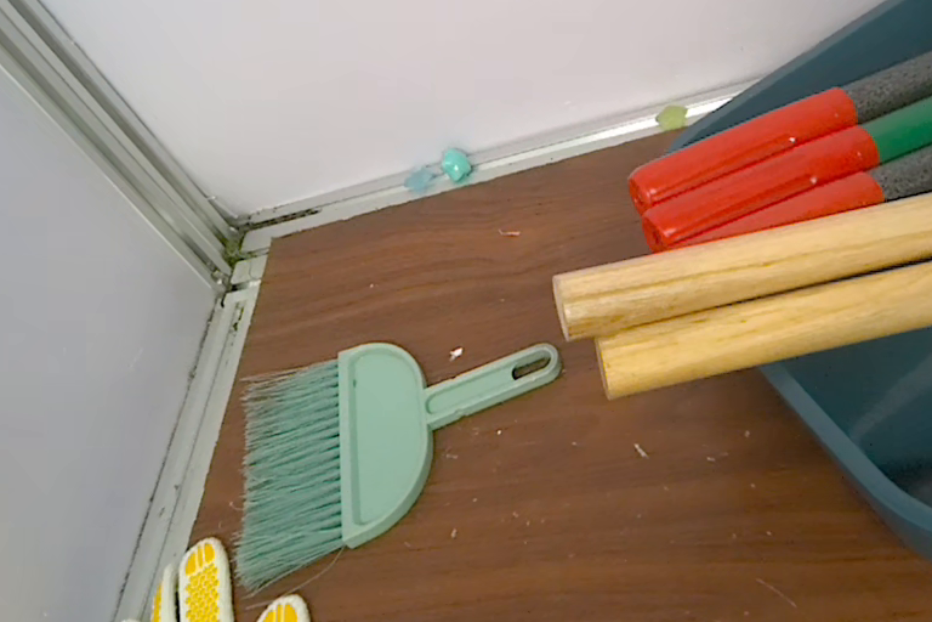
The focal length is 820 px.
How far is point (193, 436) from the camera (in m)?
0.524
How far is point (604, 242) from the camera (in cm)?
49.1
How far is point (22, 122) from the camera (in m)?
0.486
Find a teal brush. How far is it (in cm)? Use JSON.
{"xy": [337, 422], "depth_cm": 46.4}
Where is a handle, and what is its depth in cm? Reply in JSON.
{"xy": [523, 371], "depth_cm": 45.2}
